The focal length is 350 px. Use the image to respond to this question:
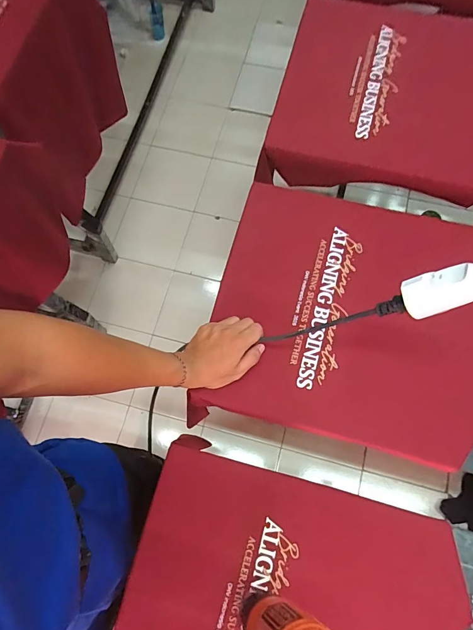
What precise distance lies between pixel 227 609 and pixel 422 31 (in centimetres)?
112.8

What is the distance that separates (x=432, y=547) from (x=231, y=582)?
274 mm

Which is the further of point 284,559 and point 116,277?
point 116,277

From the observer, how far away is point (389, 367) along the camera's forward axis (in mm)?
552

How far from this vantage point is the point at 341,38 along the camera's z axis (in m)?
0.805

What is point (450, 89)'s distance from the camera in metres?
0.784

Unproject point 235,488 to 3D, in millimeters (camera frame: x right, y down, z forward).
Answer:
(-4, 254, 473)

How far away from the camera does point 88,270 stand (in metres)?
1.657

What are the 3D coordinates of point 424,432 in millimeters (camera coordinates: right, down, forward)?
(273, 182, 520)

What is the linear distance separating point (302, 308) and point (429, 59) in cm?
60.3

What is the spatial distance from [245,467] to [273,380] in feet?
0.445

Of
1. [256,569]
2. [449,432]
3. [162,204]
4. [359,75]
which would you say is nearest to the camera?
[256,569]

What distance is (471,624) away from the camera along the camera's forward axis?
418 mm

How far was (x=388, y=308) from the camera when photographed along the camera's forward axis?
407mm

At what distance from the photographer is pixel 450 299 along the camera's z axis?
35.4cm

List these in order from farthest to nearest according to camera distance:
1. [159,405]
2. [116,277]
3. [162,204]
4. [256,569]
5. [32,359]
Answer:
[162,204] > [116,277] > [159,405] > [256,569] > [32,359]

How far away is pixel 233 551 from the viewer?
1.442 feet

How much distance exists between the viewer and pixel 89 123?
1137 mm

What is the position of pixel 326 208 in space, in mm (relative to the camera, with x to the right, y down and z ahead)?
(155, -176, 681)

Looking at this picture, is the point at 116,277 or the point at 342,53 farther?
the point at 116,277

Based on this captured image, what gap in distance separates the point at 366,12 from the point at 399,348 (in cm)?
72.9

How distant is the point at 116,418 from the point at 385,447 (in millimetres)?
1117

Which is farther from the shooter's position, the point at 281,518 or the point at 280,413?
the point at 280,413
